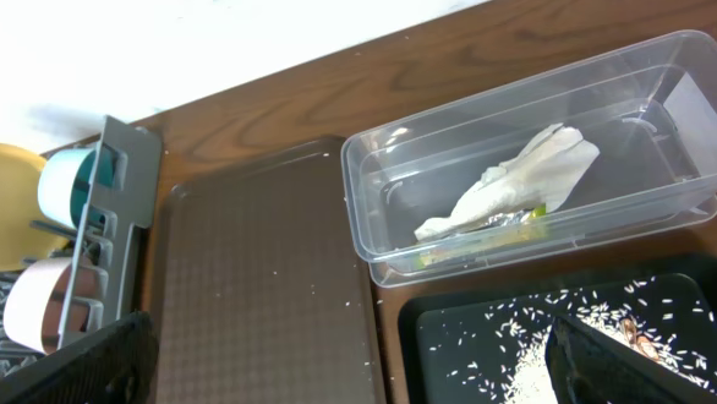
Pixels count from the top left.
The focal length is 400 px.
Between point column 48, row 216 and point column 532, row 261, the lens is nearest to point column 532, row 261.
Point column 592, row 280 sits 367 mm from the camera.
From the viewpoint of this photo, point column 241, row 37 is 548 mm away.
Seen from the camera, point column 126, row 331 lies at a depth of 83 mm.
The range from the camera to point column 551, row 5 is 500 mm.
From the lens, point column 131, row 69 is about 575 mm away.
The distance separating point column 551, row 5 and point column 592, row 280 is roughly 345 mm.
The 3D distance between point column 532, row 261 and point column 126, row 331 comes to 380 mm.
